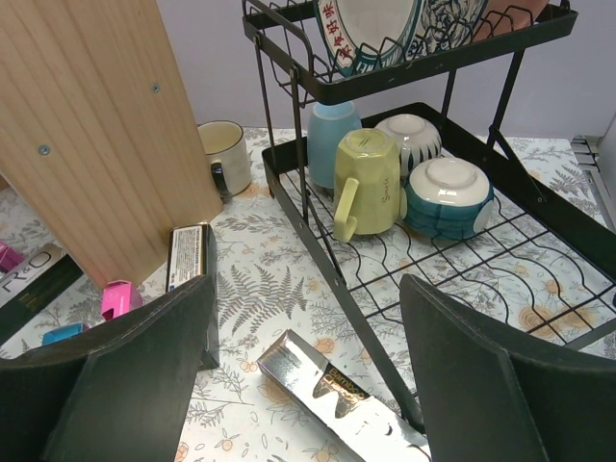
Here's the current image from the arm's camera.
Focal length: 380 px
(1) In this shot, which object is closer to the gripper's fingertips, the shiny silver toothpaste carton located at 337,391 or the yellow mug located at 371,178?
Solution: the shiny silver toothpaste carton
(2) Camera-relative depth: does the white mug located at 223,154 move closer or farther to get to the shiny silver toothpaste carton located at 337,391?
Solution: closer
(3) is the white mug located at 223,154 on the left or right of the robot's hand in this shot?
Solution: left
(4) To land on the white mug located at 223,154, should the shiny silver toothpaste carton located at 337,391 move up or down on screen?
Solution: up
